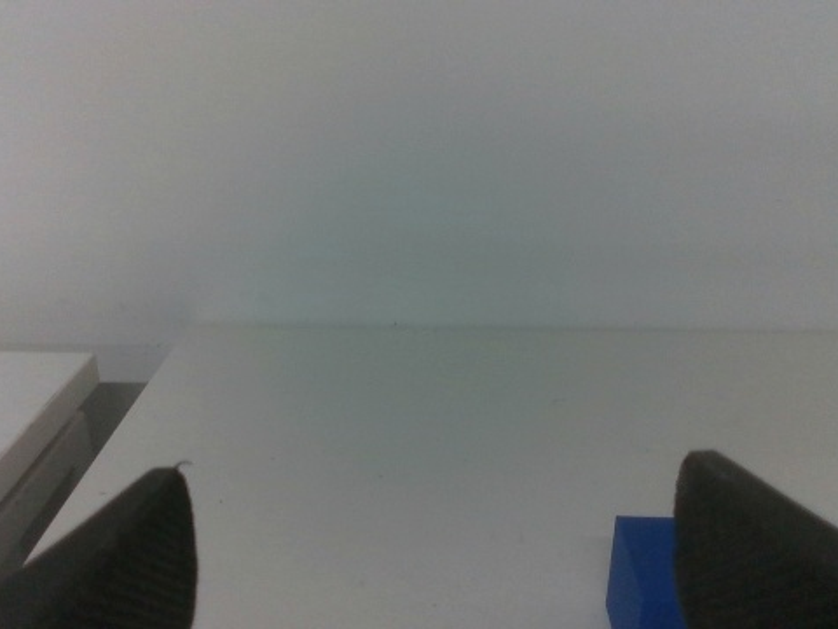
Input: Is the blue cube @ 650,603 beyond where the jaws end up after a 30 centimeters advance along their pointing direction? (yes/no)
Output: no
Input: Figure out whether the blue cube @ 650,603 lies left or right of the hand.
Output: right
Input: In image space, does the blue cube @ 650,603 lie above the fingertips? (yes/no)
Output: no
